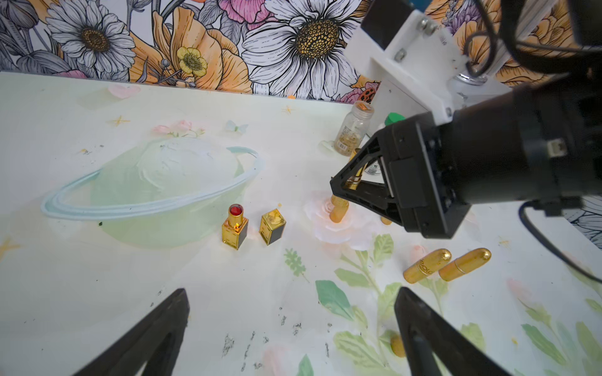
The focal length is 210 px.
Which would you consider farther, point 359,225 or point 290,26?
point 290,26

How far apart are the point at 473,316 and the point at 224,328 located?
32.0 cm

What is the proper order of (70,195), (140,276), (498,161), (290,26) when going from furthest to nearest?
1. (290,26)
2. (70,195)
3. (140,276)
4. (498,161)

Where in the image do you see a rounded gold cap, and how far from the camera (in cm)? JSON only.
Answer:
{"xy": [428, 266], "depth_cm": 26.2}

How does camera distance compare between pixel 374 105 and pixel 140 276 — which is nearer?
pixel 140 276

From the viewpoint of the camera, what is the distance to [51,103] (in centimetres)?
35.4

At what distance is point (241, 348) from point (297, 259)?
0.348 feet

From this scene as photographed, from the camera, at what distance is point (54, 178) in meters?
0.273

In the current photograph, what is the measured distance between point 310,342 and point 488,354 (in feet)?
0.738

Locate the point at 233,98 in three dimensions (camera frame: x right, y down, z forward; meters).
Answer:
(-0.142, -0.178, 0.488)

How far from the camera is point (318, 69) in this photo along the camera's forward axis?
0.556m

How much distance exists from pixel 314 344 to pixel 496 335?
248 mm

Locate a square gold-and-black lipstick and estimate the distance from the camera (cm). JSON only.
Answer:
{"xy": [235, 227], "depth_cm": 24.3}

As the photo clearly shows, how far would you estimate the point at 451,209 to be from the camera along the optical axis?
0.383 feet

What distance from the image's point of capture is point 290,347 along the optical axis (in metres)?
0.216

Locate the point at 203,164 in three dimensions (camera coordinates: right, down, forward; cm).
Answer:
(-15.0, -2.7, 34.7)

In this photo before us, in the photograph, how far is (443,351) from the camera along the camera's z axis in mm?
71

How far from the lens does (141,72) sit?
46.9 cm

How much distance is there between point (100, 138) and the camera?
332mm
